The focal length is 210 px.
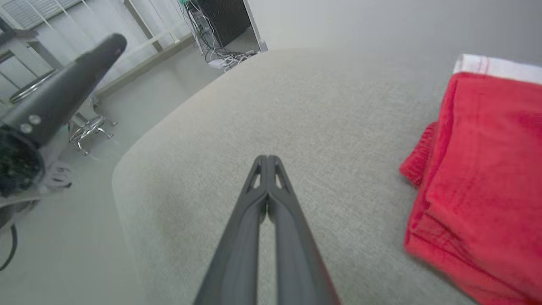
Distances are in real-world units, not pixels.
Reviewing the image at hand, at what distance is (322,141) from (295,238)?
0.589 feet

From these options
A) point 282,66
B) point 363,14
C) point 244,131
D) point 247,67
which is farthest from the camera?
point 363,14

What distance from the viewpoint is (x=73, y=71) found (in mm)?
115

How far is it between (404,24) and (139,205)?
2.374ft

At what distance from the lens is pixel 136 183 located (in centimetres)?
32.9

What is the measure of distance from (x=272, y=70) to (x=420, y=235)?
38.4 cm

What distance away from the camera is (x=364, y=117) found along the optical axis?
235 millimetres

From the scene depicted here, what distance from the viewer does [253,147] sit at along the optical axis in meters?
0.267

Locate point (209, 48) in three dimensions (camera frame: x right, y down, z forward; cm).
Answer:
(-56.6, -95.8, 196.8)

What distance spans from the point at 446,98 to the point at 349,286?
150 millimetres

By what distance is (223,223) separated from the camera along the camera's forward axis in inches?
8.33

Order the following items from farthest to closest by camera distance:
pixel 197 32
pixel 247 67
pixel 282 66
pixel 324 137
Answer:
pixel 197 32, pixel 247 67, pixel 282 66, pixel 324 137

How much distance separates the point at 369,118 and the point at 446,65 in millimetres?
145

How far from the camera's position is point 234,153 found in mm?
275

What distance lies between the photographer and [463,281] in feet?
0.333

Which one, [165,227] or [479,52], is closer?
[165,227]

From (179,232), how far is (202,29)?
2020 millimetres

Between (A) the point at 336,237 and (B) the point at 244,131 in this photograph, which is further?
(B) the point at 244,131

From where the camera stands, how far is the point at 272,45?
100.1 centimetres

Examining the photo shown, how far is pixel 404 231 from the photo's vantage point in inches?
5.76

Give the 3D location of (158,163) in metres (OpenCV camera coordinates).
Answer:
(-0.181, 0.023, 0.336)

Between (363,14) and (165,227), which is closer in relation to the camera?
(165,227)

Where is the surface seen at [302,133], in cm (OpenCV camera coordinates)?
(4.0, -2.0, 25.2)
